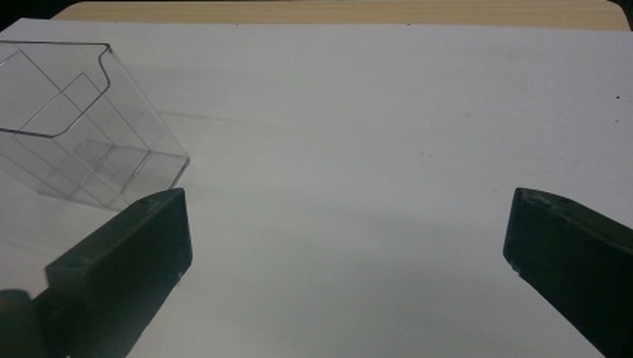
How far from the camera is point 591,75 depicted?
0.24m

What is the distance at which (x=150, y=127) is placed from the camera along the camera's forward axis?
221 mm

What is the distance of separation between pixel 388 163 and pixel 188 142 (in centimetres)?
16.8

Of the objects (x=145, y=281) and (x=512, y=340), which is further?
(x=512, y=340)

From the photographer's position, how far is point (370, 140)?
9.61 inches

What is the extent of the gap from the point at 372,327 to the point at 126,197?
0.590ft

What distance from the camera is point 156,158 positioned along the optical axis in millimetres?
235

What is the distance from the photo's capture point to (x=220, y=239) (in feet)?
0.71

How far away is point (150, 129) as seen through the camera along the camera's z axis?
221mm

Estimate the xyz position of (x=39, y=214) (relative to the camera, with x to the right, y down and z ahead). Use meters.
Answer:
(-0.220, 0.028, 0.256)

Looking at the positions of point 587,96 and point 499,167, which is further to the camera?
point 587,96

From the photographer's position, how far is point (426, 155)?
0.748ft

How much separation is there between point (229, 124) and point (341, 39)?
146 mm

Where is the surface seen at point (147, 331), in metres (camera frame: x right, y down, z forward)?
(-0.098, 0.090, 0.188)

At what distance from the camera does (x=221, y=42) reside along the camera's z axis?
367mm

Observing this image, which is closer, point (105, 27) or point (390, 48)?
point (390, 48)

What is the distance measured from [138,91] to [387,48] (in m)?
0.22

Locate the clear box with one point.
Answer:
(78, 134)
